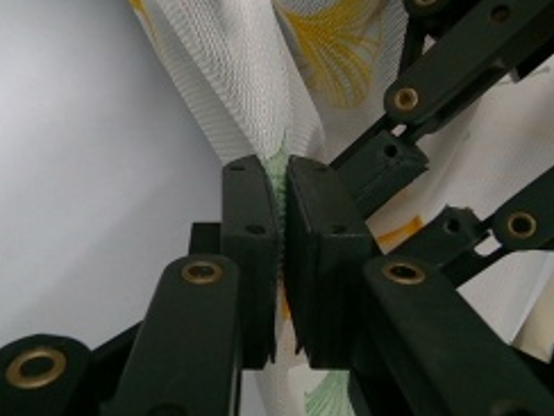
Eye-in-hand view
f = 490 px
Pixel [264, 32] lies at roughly 4.0 inches from the camera.
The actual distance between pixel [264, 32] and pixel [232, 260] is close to 2.1 inches.
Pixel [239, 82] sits 4.0 inches from the camera.
